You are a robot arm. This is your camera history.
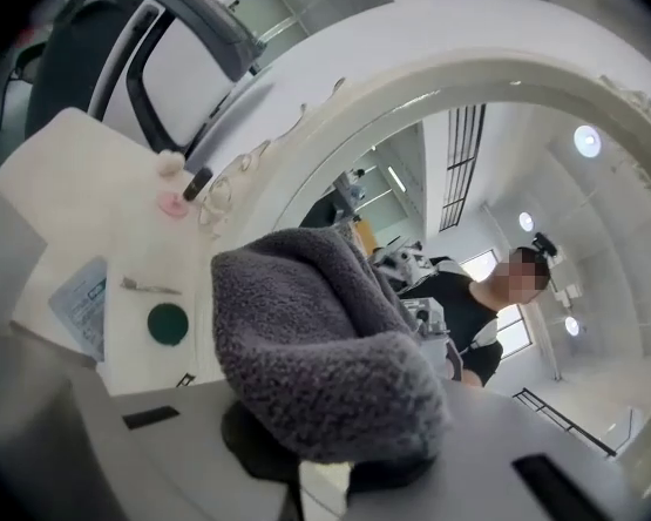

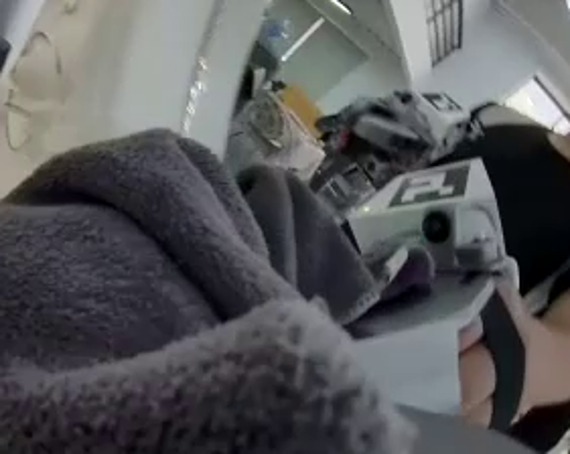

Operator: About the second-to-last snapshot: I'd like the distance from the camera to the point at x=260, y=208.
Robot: Roughly 7.0in.
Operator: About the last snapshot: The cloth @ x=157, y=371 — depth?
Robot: Roughly 2.1in.
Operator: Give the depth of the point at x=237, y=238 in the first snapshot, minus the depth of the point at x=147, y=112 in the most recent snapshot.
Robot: 2.7in.
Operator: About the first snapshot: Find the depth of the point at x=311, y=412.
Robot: Roughly 1.8in.
